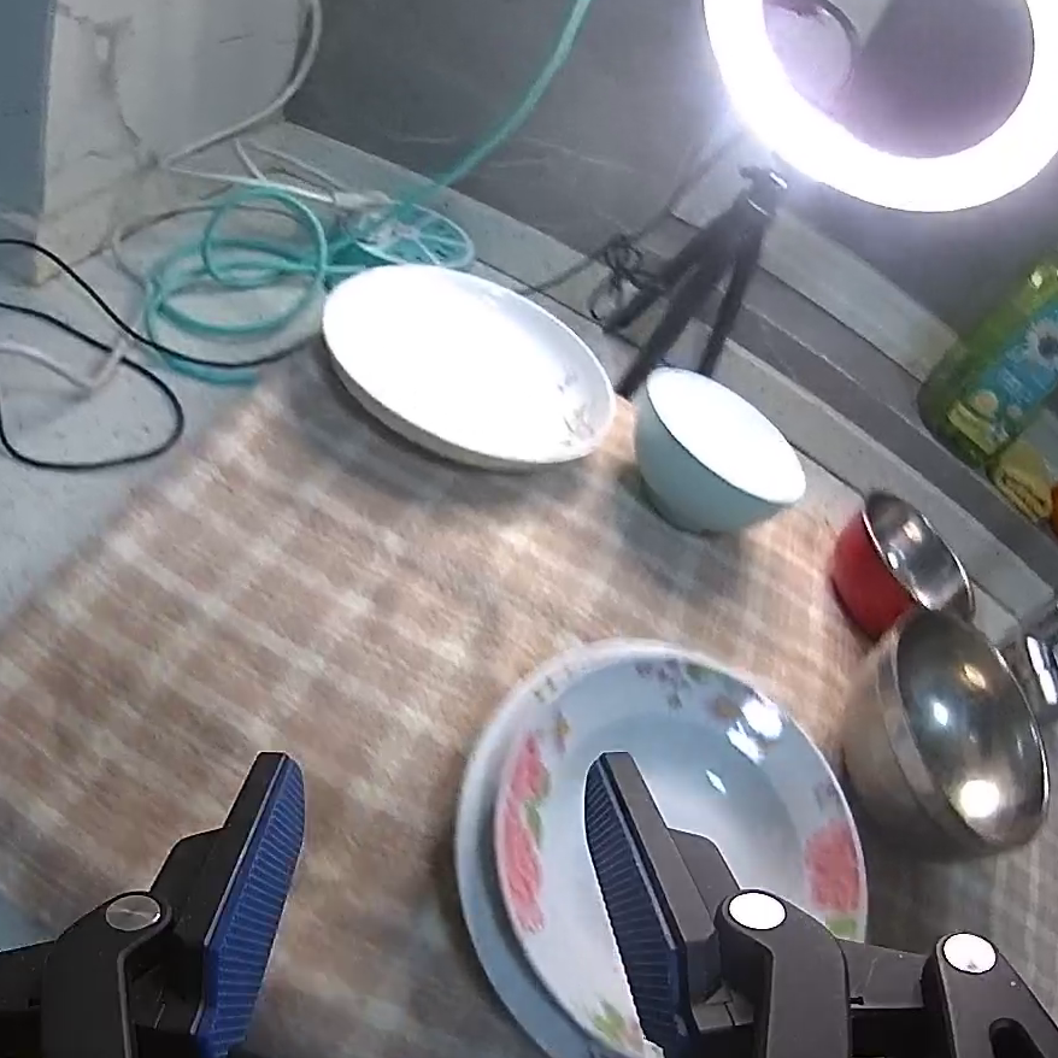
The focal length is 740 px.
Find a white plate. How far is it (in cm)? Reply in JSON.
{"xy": [456, 362], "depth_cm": 45.4}
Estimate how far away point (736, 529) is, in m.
0.402
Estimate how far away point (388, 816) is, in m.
0.275
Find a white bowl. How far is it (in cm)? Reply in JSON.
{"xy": [716, 470], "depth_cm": 36.6}
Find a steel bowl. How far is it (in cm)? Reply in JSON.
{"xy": [964, 710], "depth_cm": 35.0}
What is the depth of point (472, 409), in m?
0.429
